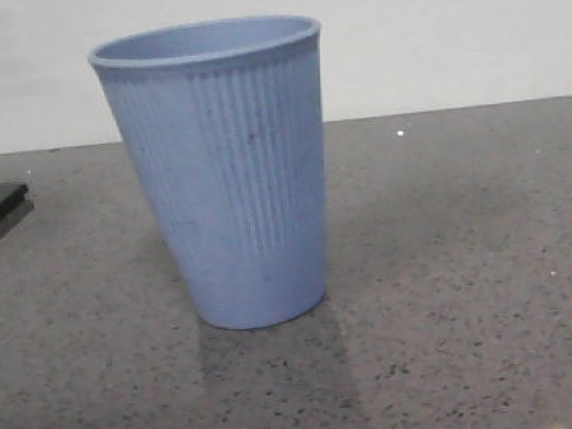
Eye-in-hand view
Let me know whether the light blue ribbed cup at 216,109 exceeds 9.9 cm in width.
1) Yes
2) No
2
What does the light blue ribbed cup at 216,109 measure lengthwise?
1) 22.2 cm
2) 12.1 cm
2
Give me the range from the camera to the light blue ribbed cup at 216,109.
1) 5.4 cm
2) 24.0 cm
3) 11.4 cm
2
